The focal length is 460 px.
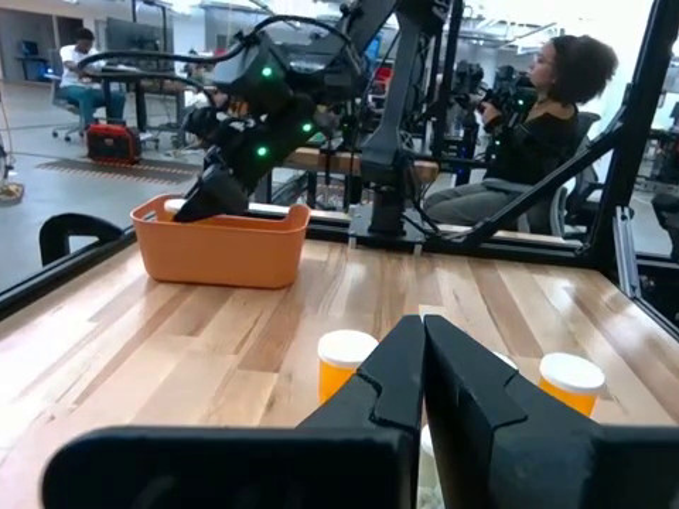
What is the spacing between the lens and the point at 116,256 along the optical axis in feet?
2.084

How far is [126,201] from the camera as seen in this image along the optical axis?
3.691m

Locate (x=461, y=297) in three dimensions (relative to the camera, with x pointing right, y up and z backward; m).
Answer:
(0.161, -0.056, -0.586)

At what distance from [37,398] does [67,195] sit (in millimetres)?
3934

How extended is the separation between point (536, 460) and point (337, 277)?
0.578 m

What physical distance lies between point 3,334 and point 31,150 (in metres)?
5.312

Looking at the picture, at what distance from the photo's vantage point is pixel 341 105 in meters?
0.534

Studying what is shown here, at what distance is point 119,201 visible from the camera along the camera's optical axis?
3673 mm

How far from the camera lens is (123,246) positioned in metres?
0.656

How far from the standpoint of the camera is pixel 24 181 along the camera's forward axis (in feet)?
13.377

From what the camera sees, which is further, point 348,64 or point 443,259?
point 443,259

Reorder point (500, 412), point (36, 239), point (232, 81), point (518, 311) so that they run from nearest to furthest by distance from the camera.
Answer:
point (500, 412)
point (232, 81)
point (518, 311)
point (36, 239)

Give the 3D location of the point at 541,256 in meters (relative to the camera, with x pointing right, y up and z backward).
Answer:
(0.334, -0.003, -0.726)

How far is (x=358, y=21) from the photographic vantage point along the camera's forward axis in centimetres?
54.5

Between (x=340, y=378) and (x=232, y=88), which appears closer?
(x=340, y=378)

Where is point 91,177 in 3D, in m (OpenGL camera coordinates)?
(-2.201, 0.690, -4.340)

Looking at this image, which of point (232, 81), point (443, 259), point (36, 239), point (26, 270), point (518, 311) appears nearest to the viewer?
point (232, 81)

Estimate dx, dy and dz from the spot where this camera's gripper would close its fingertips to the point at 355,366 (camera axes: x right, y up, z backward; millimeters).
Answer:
(-10, -58, -212)

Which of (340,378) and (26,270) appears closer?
(340,378)

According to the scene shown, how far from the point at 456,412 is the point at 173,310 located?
478mm

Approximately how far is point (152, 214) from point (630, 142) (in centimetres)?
68.7

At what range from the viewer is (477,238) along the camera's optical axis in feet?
2.400

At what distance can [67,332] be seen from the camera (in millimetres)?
454

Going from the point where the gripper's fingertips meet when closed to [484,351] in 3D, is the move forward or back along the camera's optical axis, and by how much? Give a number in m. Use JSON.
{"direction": "back", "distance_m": 0.026}

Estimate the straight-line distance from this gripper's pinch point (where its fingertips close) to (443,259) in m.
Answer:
0.624

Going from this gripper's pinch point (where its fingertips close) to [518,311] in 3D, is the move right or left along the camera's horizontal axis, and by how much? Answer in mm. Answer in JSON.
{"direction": "right", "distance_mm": 203}

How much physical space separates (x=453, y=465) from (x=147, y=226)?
0.521 metres
